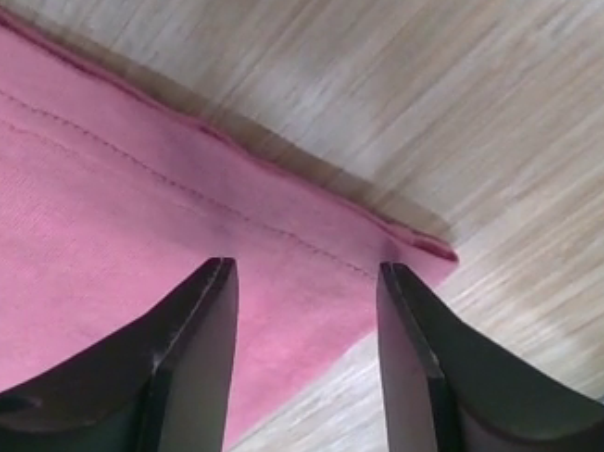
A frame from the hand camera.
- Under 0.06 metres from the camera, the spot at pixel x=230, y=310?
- No.
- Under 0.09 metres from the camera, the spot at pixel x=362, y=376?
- No.
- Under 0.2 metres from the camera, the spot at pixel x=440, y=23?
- Yes.
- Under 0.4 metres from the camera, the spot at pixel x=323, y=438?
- Yes.
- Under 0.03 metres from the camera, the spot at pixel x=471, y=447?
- No.
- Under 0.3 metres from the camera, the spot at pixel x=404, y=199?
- Yes.
